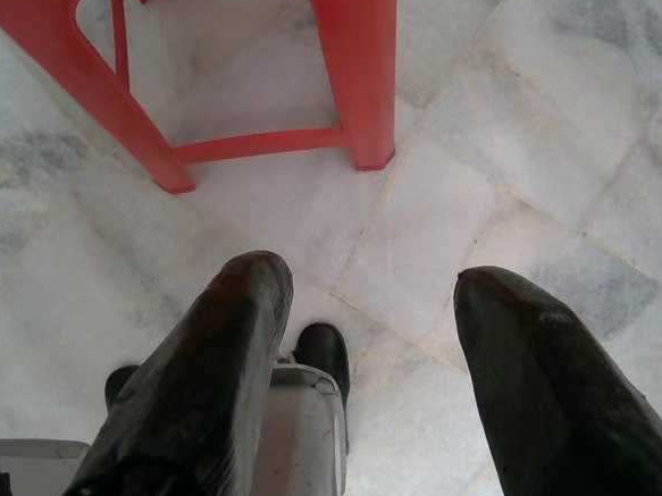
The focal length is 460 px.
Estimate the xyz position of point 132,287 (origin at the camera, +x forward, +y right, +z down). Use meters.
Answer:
(0.641, -0.279, 0.056)

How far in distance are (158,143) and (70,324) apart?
0.318m

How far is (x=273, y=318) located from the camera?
8.7 cm

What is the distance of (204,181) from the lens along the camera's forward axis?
64.7 centimetres

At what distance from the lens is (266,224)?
2.098 ft

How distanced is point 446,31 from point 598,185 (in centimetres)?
30.9

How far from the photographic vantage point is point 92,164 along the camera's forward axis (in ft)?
2.152

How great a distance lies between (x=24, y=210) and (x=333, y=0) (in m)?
0.577

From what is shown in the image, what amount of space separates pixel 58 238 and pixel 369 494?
0.560 metres

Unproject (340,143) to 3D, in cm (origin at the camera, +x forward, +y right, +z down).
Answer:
(53.9, 1.0, -12.3)

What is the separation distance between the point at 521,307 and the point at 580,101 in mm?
692

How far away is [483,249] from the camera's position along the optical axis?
629 millimetres

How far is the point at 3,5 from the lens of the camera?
0.277 m

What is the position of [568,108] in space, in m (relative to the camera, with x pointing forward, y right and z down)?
(0.643, 0.338, -0.199)

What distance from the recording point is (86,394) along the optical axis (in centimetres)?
63.3

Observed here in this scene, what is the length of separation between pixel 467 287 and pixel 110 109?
41.6cm

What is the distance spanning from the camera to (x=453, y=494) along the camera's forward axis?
0.604 meters

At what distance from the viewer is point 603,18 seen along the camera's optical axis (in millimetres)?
652
